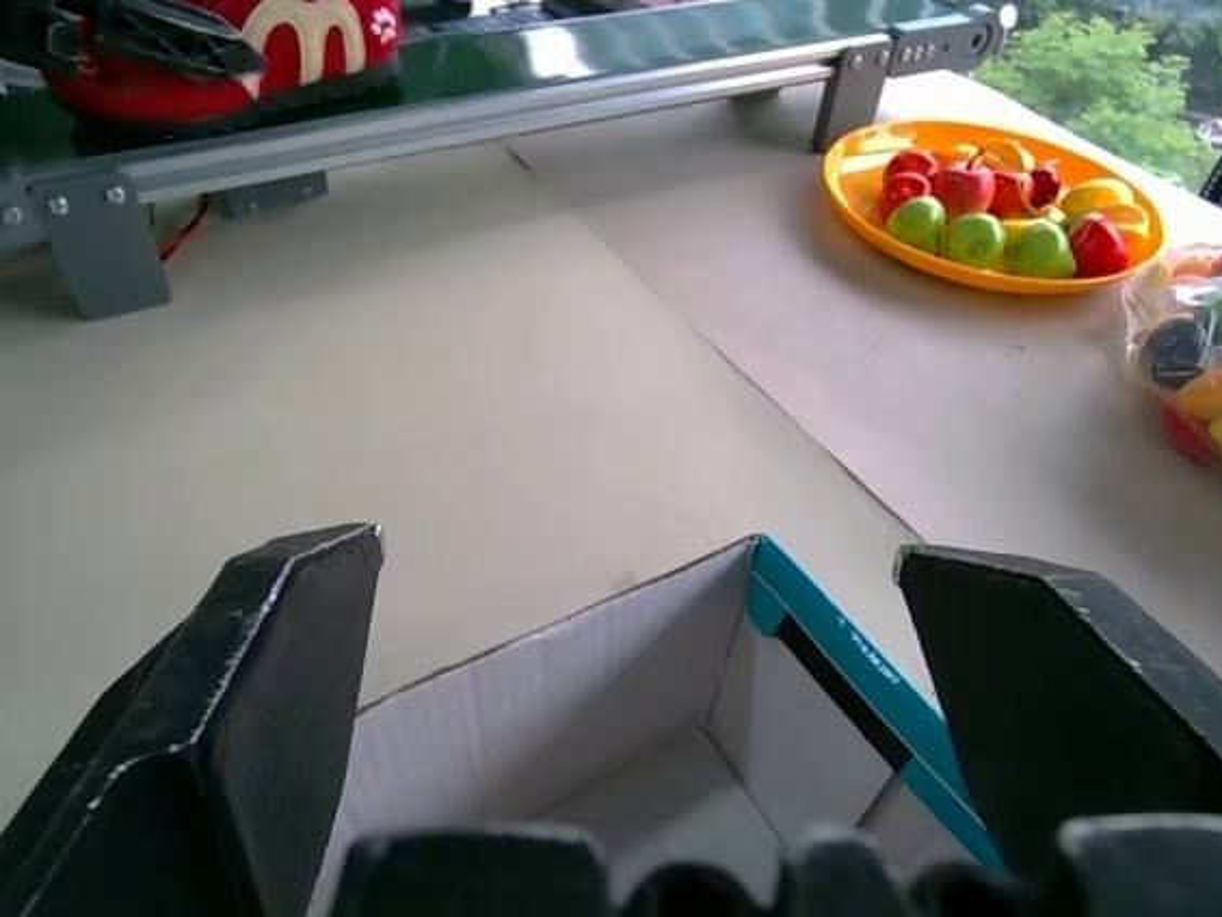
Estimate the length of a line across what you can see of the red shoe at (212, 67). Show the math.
Real span ≈ 15.3 cm
Endpoints: (52, 67), (394, 67)
Span in the image = 394 - 52 = 342 px
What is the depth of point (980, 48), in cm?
53.5
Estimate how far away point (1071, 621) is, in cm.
6.9
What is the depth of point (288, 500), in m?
0.315
